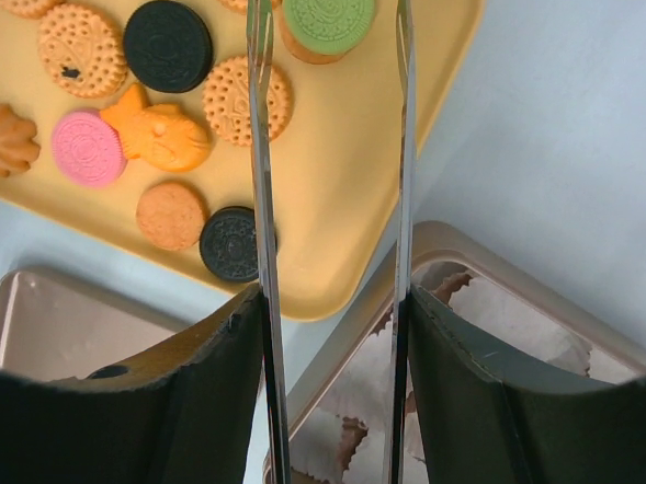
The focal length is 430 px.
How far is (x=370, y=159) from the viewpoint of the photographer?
237mm

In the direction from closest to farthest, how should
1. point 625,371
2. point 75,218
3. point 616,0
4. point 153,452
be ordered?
point 153,452 → point 616,0 → point 625,371 → point 75,218

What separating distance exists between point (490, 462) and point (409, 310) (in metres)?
0.07

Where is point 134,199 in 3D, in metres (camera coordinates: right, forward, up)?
(-0.115, 0.264, 0.026)

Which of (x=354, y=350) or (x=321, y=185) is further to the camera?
(x=321, y=185)

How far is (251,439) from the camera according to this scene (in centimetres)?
31.4

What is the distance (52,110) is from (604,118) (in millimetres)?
308

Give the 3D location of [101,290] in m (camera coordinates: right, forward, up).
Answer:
(-0.147, 0.289, -0.032)

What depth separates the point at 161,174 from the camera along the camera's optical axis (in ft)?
0.84

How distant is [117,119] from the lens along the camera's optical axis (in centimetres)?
24.0

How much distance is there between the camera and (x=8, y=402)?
0.126 ft

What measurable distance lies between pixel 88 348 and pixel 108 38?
0.668ft

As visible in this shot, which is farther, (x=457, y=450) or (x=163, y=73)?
(x=163, y=73)

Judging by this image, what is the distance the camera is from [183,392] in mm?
69

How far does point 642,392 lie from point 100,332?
0.32 m

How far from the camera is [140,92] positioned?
9.37 inches

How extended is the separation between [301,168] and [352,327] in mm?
94

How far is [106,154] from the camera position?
0.25 meters

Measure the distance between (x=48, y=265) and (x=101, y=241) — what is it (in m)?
0.06

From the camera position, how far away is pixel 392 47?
0.716ft

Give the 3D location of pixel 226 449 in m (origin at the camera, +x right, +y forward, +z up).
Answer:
(-0.021, 0.094, -0.045)

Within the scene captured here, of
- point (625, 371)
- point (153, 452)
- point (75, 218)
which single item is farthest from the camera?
point (75, 218)
